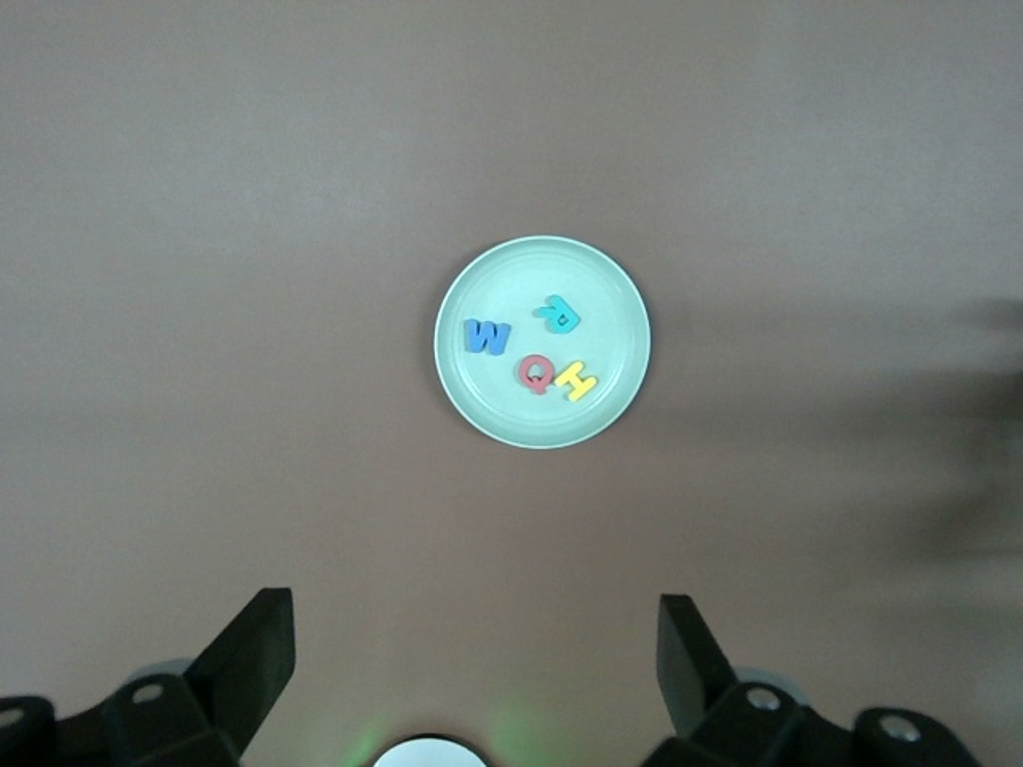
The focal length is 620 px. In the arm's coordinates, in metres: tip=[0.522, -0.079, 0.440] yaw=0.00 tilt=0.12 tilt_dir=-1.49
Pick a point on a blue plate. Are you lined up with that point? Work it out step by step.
Blue plate: pixel (541, 336)
Spot straight below the gripper: (501, 360)
Offset right in the image ≈ 0.038 m
Offset up in the image ≈ 0.023 m
Image right, in the arm's axes = (cos(yaw), sin(yaw)) = (cos(0.00), sin(0.00)) = (1.000, 0.000)
Image up, in the arm's axes = (-sin(yaw), cos(yaw)) = (0.000, 1.000)
Move = offset right × image right + offset up × image up = 0.038 × (1.000, 0.000) + 0.023 × (0.000, 1.000) = (0.038, 0.023) m
Target = tip + move = (0.522, -0.079) + (0.038, 0.023) = (0.560, -0.056) m
Distance to move = √(0.038² + 0.023²) = 0.044 m
Lined up (within 0.02 m)? 0.044 ≥ 0.02, so no
